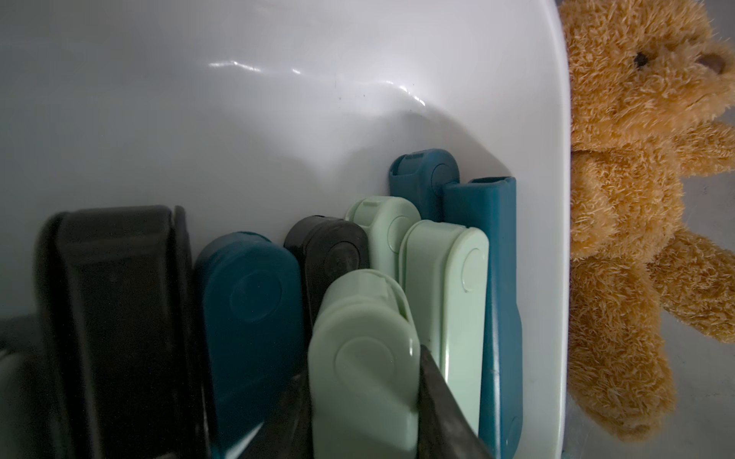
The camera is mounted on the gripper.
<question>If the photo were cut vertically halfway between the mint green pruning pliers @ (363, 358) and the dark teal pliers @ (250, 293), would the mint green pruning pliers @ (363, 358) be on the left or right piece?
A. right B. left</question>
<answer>A.</answer>
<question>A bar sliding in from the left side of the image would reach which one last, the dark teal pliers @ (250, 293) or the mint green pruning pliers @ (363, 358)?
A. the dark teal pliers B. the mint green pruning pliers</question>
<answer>B.</answer>
